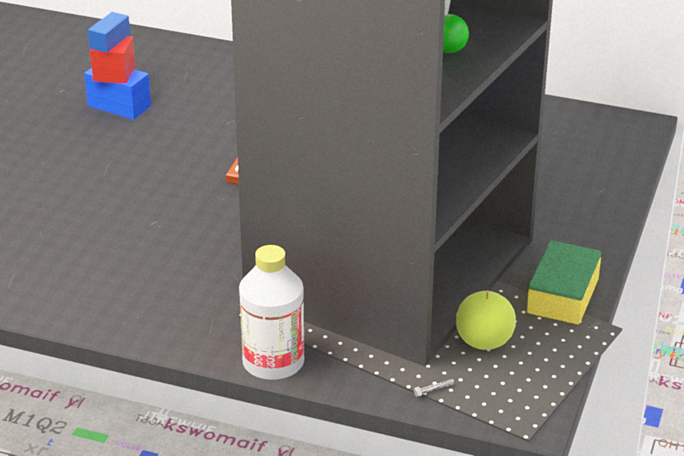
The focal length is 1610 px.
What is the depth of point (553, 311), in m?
1.78
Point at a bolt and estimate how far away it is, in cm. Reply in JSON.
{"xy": [432, 387], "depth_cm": 168.4}
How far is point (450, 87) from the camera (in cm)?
161.8
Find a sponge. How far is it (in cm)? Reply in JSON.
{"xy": [563, 282], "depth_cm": 177.9}
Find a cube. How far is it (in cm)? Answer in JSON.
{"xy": [114, 63], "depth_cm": 210.5}
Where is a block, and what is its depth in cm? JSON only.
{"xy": [109, 32], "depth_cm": 208.4}
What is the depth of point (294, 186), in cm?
168.8
